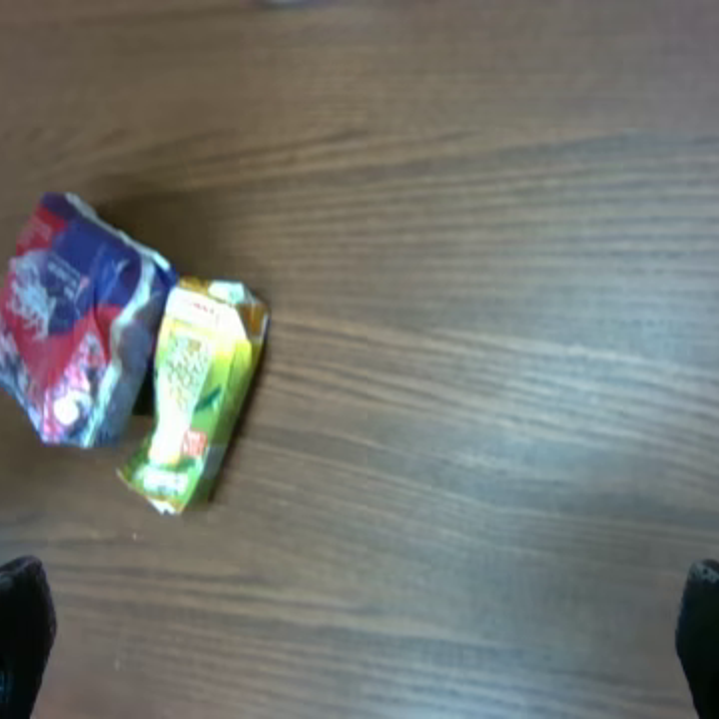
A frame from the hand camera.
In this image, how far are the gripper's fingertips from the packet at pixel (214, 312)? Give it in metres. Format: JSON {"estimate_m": 0.309}
